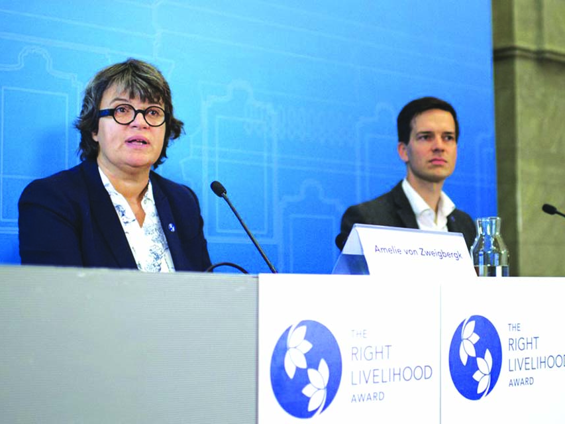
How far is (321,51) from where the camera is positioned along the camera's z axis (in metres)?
3.61

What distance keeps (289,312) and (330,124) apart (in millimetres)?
2224

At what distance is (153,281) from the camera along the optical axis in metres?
1.33

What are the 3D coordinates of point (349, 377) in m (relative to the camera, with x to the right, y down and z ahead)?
(0.13, 0.33, 1.55)

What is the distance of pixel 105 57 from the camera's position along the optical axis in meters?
2.92

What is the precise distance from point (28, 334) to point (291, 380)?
20.0 inches

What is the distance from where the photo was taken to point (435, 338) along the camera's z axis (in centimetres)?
172

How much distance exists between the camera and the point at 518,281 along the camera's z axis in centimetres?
191

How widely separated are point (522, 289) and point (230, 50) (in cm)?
181

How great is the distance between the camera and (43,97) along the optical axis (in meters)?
2.78

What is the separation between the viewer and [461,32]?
4.25m

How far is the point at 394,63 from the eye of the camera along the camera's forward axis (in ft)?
12.9

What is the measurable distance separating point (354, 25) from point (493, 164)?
1.20m

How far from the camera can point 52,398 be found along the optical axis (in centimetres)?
121

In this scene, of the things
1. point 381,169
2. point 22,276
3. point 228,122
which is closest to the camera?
point 22,276

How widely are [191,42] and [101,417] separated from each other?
7.10 ft

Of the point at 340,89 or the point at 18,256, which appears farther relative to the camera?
the point at 340,89

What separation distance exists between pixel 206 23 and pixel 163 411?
2.21m

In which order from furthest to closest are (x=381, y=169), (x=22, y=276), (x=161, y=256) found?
(x=381, y=169) > (x=161, y=256) > (x=22, y=276)

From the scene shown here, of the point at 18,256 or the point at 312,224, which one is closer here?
the point at 18,256

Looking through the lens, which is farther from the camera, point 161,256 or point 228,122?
point 228,122

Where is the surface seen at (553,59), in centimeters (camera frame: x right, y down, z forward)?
(172, -97, 501)

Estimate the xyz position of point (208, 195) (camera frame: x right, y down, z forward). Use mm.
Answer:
(-294, -68, 3168)
